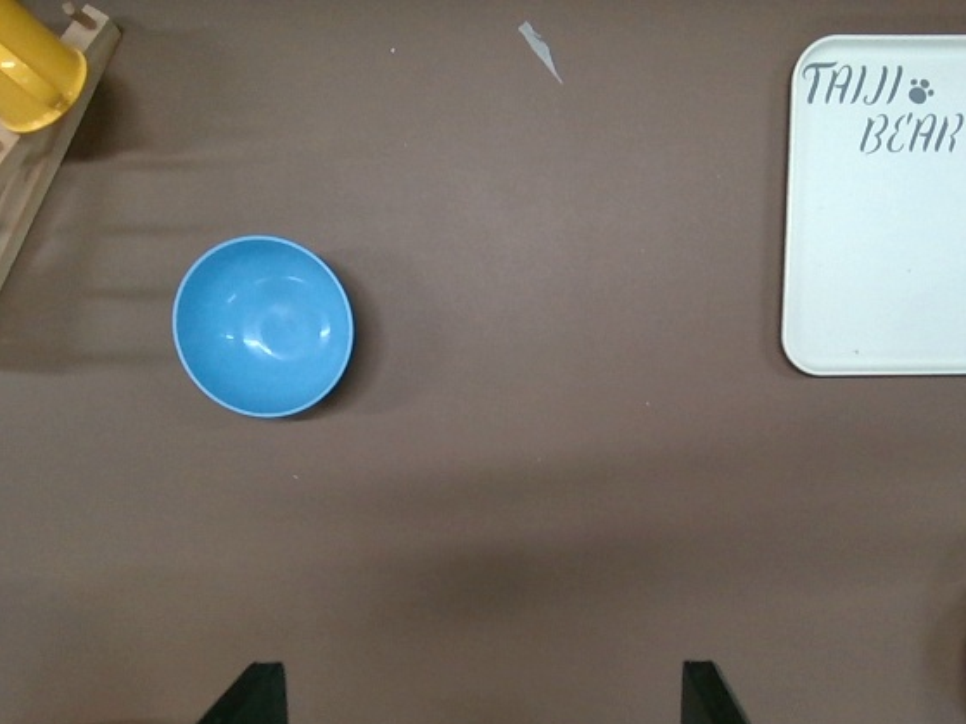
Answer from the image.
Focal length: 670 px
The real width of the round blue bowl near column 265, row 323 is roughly 13.3 cm.
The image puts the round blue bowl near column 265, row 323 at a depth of 53.2 cm.
